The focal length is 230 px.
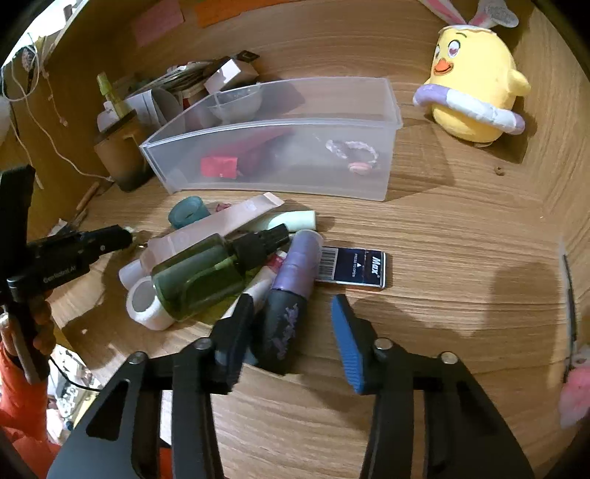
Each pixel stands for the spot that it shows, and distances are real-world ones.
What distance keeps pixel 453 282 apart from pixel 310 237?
0.344 feet

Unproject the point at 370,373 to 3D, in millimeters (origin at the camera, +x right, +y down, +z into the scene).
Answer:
(26, 42, 62)

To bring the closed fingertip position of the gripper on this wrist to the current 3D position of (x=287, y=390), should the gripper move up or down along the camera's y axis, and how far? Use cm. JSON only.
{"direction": "down", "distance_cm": 4.5}

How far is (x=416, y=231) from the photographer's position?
157 millimetres

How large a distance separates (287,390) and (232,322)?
58 mm

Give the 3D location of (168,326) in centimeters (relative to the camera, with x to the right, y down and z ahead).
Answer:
(-9.0, 6.0, 14.2)

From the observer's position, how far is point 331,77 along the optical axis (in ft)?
0.742

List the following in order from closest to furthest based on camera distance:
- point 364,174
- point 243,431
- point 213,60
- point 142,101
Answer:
point 243,431 → point 364,174 → point 142,101 → point 213,60

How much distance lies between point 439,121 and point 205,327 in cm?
35.2

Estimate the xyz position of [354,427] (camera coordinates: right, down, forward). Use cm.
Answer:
(3.3, 9.7, 8.8)

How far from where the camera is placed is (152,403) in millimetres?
50

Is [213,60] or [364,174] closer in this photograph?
[364,174]

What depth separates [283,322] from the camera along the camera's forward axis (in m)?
0.105

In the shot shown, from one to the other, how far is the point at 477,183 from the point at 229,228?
24.9cm

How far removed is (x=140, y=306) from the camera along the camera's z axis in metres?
0.136

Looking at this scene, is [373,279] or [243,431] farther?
[373,279]

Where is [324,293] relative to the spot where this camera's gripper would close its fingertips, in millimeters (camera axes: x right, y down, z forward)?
(20, -5, 14)

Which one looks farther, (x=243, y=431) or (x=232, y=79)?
(x=232, y=79)

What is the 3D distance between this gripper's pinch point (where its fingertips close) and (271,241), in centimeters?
4.4

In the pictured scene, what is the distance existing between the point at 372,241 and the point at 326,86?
0.704 feet

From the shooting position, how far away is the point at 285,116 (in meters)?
0.293

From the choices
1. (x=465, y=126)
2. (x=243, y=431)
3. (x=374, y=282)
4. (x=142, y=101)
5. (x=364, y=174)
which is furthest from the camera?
(x=142, y=101)

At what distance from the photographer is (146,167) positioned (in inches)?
11.31

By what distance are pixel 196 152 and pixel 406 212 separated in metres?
0.198

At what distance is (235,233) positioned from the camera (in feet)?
0.542

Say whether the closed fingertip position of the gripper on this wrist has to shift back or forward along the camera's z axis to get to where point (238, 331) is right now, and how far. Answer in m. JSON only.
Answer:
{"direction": "back", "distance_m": 0.047}

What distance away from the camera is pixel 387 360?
0.064 m
